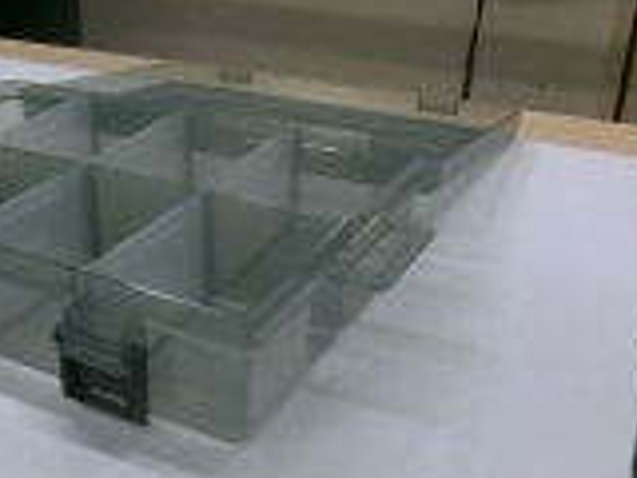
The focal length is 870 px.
(1) camera to the spot at pixel x=177, y=404 distance pls
Use cm. Round it. Leave out the unit.
Solution: 22
(2) Answer this for the image: the spot at pixel x=153, y=468 closer to the camera than the spot at pixel x=527, y=29?
Solution: Yes.
(3) Given 48 centimeters, is the spot at pixel x=209, y=284 nearer the camera than that?
Solution: Yes.
(4) How far does the spot at pixel x=563, y=237 lie from the point of view of this shot? Use cm. Round it. Leave out the unit.
Solution: 34
(5) Which one's further back, the spot at pixel x=137, y=101 or the spot at pixel x=615, y=65?
Solution: spot at pixel x=615, y=65
